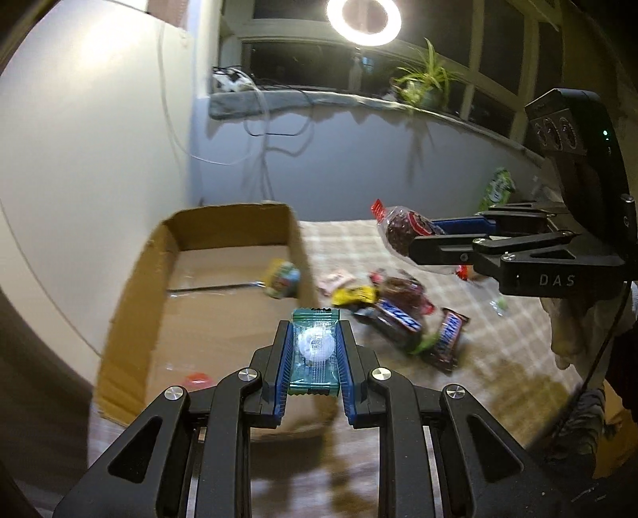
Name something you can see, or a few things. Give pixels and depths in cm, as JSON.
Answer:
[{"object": "small green candy packet", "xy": [314, 350], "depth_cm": 11.1}, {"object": "open cardboard box", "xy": [167, 279], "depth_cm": 25.7}]

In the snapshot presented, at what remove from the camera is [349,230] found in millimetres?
381

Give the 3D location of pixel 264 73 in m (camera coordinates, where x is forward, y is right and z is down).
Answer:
(1.047, -0.278, -1.072)

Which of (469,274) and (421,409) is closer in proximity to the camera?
(421,409)

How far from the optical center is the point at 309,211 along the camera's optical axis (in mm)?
817

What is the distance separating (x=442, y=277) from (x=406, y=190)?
0.604m

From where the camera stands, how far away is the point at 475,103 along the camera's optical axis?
124.1 cm

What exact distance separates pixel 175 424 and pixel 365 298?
0.227 m

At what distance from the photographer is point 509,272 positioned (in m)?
0.084

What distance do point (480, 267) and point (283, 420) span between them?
174mm

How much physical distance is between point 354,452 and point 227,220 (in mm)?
292

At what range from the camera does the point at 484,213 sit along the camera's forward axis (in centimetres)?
15.1

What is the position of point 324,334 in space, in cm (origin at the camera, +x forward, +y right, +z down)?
(11.6, 0.5, 3.3)

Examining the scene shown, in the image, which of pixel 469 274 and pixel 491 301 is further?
pixel 469 274

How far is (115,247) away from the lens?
24.8 centimetres

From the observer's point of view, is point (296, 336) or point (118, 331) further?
point (118, 331)

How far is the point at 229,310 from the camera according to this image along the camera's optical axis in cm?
24.5

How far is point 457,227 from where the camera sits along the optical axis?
16.0cm
